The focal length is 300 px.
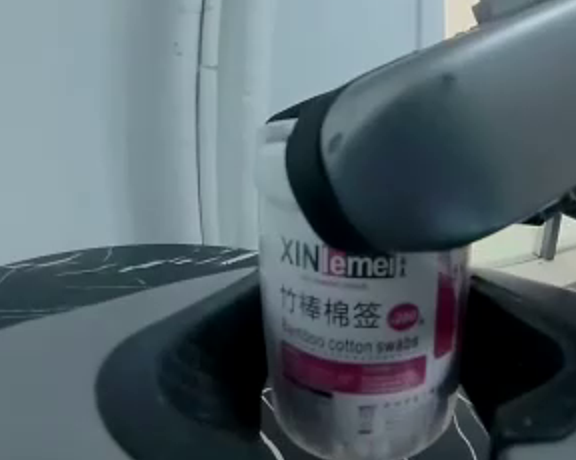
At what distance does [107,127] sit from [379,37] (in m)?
0.99

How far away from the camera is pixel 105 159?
3.121ft

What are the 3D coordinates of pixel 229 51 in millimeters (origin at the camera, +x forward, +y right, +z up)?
(766, -190, 490)

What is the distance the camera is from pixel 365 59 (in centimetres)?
92.4

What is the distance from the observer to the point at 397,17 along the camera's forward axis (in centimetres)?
85.1

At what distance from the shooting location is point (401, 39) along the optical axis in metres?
0.88

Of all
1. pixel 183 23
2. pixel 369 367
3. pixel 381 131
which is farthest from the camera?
pixel 183 23

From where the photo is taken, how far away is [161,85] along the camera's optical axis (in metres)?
0.99

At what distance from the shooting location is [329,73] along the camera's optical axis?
3.123 feet

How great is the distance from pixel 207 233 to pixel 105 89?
1.858 feet

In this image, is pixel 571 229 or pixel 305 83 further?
pixel 571 229

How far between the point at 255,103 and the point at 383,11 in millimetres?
608

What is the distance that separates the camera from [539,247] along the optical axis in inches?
63.40

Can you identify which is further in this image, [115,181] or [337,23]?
[115,181]

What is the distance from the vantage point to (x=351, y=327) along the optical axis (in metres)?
0.07

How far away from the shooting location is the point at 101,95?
2.832ft

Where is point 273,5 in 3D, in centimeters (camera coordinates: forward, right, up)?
(68.4, -7.0, 60.2)

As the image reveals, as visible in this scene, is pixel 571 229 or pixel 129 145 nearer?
pixel 129 145

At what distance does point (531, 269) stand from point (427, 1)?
5.541 ft

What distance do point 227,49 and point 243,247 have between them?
58.0 cm

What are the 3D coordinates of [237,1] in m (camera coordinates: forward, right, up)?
(0.714, -0.181, 0.635)

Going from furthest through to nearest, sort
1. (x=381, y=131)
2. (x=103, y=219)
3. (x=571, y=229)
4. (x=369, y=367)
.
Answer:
(x=571, y=229) → (x=103, y=219) → (x=369, y=367) → (x=381, y=131)

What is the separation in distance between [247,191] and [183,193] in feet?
0.62
